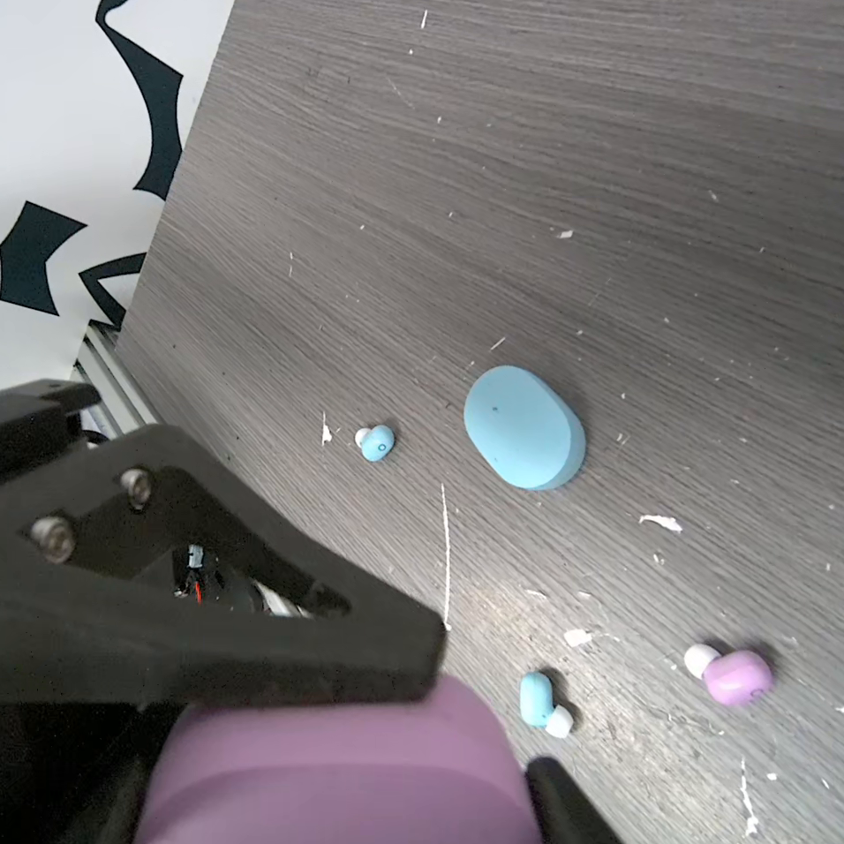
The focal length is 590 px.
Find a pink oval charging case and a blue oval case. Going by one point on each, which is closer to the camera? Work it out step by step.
Pink oval charging case: at (333, 840), depth: about 7.9 cm
Blue oval case: at (523, 428), depth: about 27.1 cm
Comparison: 7.9 < 27.1
Closer to the camera: pink oval charging case
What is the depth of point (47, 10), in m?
0.49
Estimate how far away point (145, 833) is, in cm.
8.1
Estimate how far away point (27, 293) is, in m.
0.60
